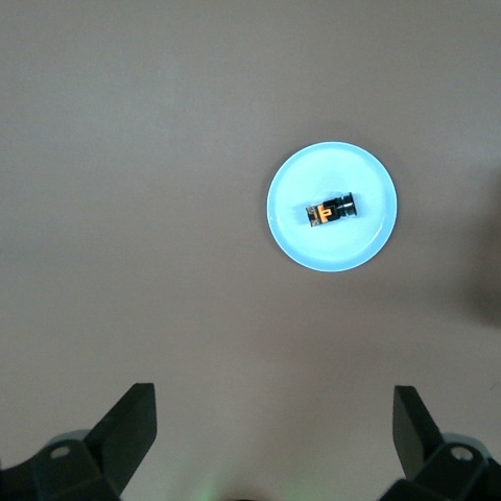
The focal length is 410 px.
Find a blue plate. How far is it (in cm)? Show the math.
Location: (323, 171)
Edge pixels: (267, 206), (396, 206)
Apparent size = 396 - 267 = 129 px
Physical size ≈ 18.4 cm
Distance from the camera = focal length · physical size / apparent size = 410 · 18.4 / 129 = 58.5 cm
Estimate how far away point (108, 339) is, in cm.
64.6
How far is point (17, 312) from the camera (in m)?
0.638
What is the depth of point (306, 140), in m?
0.576
